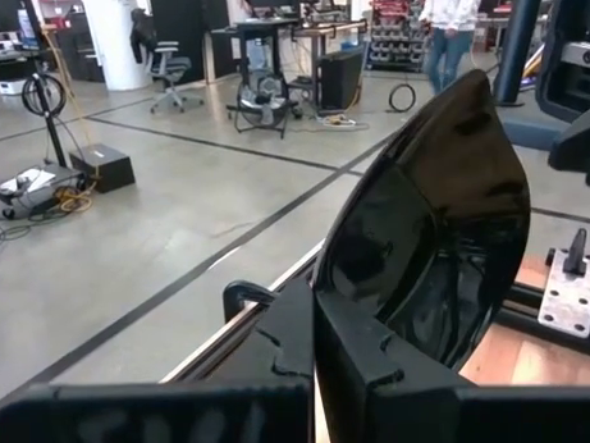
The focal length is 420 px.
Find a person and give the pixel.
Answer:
[451, 31]

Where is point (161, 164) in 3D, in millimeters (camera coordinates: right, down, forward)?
(-1143, -487, 3509)

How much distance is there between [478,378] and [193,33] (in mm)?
5373

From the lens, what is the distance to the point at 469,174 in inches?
5.16

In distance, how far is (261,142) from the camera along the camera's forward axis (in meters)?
3.895

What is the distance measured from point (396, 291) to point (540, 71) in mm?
157

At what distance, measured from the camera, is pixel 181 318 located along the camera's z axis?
183.0 centimetres

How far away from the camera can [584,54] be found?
19.3cm

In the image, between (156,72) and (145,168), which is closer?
(145,168)

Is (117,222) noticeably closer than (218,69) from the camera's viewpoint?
Yes

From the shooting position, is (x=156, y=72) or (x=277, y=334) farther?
(x=156, y=72)

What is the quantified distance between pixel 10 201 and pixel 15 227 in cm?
22.4

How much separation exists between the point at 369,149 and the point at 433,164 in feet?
11.752

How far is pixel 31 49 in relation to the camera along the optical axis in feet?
8.406

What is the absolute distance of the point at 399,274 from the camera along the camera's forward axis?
0.131 m

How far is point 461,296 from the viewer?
0.146 meters

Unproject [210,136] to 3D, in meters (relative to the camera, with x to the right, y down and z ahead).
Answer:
(-0.846, -0.847, 4.108)

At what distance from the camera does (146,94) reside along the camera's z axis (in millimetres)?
5590
